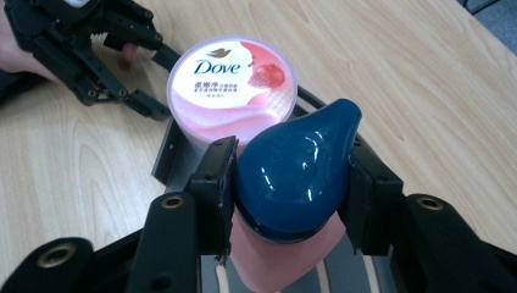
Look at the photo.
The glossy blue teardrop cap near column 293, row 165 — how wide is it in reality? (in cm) about 3.7 centimeters
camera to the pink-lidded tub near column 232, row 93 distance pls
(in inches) about 7.6 inches
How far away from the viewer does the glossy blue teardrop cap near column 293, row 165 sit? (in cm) about 8.6 centimeters
